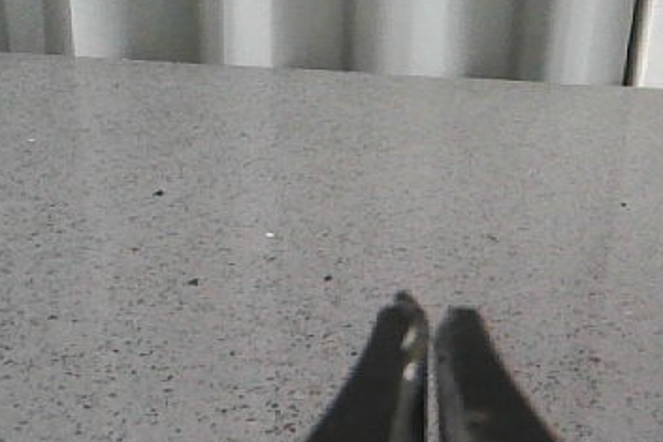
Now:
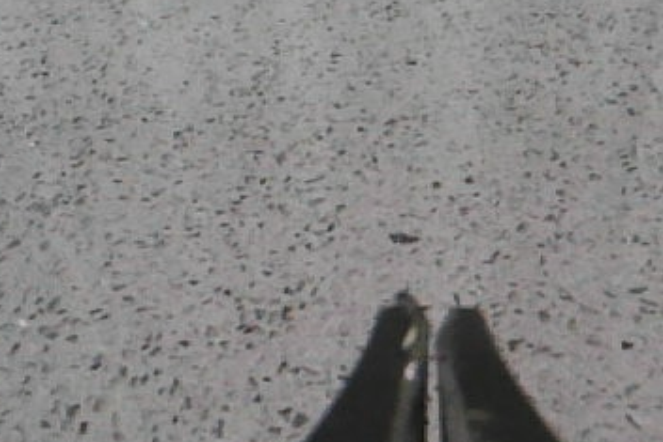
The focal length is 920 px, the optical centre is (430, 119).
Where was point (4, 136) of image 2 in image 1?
out of view
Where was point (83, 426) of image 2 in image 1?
out of view
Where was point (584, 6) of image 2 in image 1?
out of view
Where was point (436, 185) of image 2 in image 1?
out of view
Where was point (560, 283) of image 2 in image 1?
out of view
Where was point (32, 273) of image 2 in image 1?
out of view
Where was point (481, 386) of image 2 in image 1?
on the gripper
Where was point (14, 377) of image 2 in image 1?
out of view
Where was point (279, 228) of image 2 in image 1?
out of view
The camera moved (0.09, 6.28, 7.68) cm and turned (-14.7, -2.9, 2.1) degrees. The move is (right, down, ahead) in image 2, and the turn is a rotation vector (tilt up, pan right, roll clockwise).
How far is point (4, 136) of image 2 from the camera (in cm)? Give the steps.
Same point in image 1: out of view, so can't triangulate
Estimated depth ≈ 21.9 cm
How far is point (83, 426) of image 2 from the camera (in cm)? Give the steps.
Same point in image 1: out of view, so can't triangulate
Estimated depth ≈ 15.6 cm
